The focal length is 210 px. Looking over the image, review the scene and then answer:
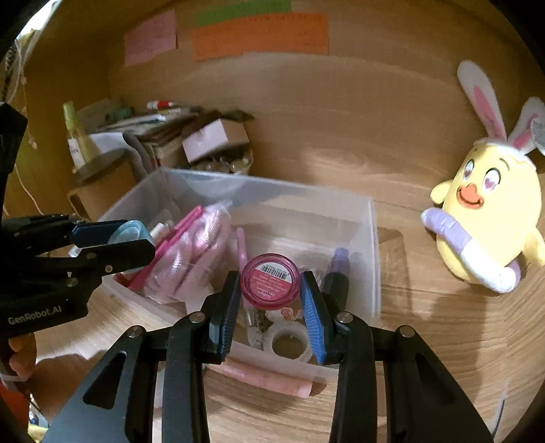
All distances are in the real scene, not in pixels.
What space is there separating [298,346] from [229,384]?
6.7 centimetres

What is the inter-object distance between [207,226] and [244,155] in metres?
0.132

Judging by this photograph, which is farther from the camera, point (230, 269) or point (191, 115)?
point (191, 115)

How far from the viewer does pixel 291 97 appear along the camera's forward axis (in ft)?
0.817

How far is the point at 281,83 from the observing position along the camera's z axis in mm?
239

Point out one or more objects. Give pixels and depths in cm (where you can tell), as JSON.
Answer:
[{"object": "clear tape roll", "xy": [290, 341]}, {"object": "round pink compact", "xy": [270, 285], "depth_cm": 11.9}, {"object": "bin", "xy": [373, 239], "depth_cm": 14.6}, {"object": "pink tube", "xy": [259, 378], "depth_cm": 12.6}]

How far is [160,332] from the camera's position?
0.071 metres

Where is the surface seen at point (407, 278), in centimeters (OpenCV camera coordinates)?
(16.0, 5.9, 19.7)

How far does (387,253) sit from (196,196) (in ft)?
0.814

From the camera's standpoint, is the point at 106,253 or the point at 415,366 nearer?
the point at 415,366

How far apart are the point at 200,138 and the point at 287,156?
5.21 inches

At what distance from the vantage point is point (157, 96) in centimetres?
29.6

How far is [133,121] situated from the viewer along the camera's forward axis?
0.779ft

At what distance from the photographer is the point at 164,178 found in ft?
0.806

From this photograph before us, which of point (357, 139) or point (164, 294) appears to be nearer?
point (164, 294)

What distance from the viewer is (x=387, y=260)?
0.220 m

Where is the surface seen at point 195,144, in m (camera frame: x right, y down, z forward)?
(-0.100, -0.112, 0.260)

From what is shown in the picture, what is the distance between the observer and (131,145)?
213 mm
